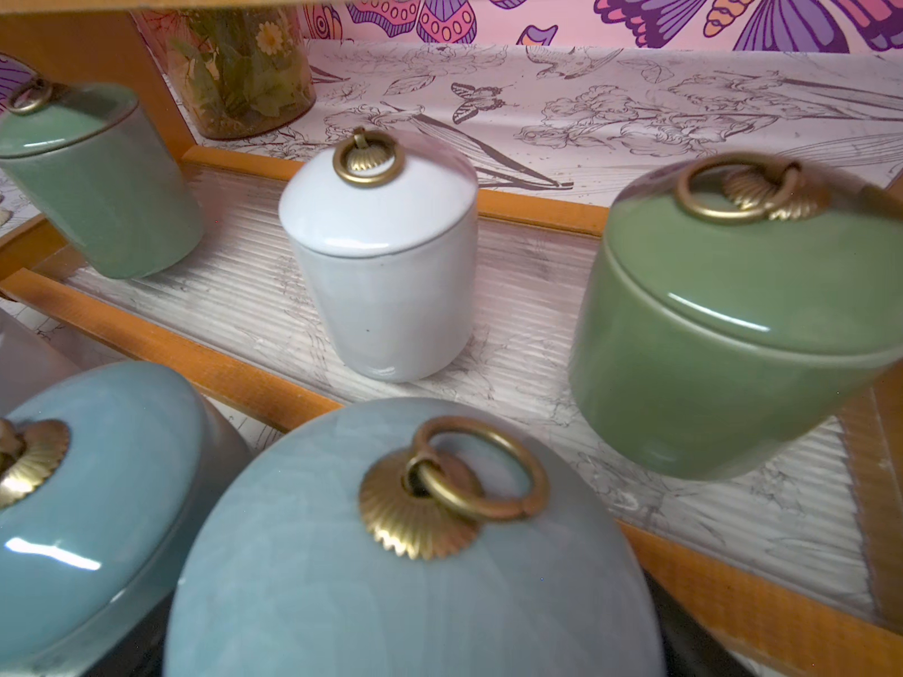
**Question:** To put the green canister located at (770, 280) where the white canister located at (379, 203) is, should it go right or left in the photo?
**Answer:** Left.

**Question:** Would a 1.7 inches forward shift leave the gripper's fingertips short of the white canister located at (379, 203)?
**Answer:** Yes.

